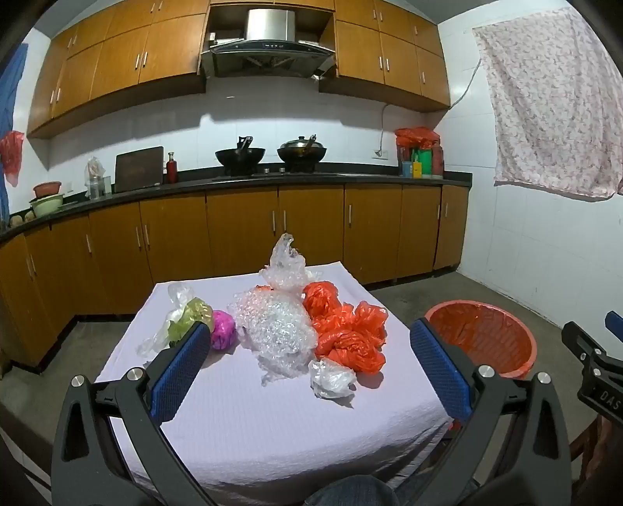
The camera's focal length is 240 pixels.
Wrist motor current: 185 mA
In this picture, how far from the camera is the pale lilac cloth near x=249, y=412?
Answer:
About 25.8 cm.
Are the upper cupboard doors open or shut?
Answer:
They're shut.
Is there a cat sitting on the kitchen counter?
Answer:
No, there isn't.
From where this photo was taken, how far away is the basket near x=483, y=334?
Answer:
Roughly 47.2 cm from the viewpoint.
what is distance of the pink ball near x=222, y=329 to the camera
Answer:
Looks like 35.0 cm.
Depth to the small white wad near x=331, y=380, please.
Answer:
About 27.6 cm from the camera.
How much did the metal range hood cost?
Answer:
Can't tell from the photo.
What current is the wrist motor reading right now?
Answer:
The wrist motor current is 185 mA.
